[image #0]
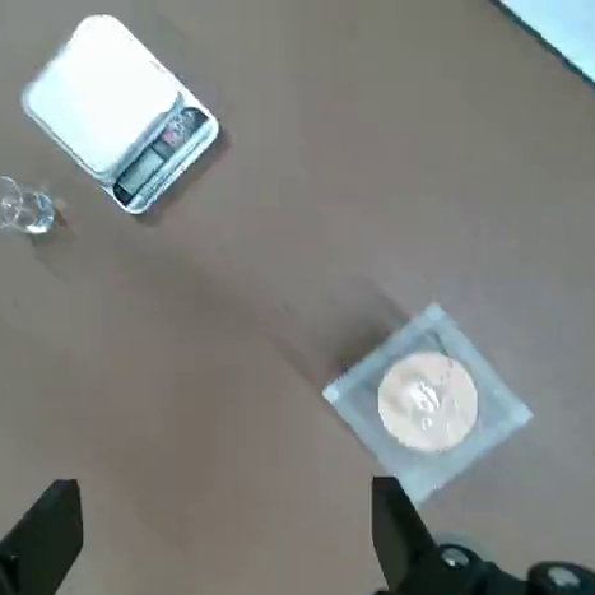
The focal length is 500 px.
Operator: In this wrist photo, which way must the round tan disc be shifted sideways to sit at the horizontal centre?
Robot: left
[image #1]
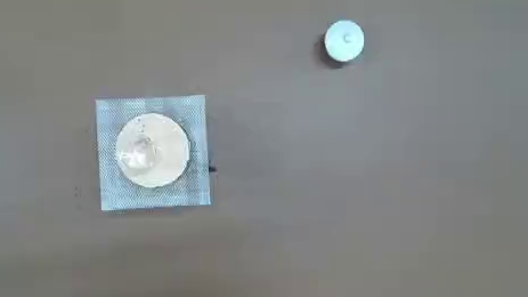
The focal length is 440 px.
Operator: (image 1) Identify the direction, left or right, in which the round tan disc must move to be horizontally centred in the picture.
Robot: right
